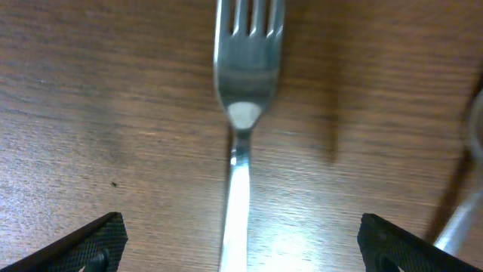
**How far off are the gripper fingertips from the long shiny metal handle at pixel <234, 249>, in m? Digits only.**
0.042

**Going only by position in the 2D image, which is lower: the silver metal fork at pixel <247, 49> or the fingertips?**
the fingertips

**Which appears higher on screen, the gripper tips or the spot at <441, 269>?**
the gripper tips

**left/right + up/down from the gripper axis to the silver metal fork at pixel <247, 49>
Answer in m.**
right 0.003, up 0.062

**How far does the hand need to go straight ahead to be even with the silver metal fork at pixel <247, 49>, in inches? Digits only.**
1.3

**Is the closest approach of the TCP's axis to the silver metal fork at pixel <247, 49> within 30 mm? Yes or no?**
no

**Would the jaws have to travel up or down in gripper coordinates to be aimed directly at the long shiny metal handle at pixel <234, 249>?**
down

